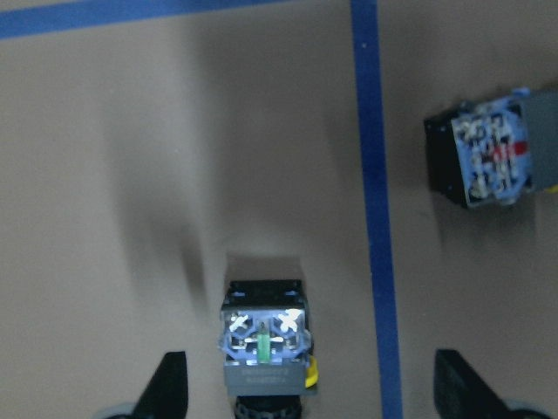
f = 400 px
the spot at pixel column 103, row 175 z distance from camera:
7in
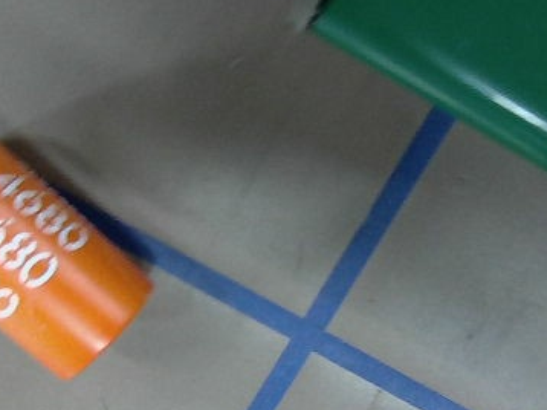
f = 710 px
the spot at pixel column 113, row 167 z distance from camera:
10in
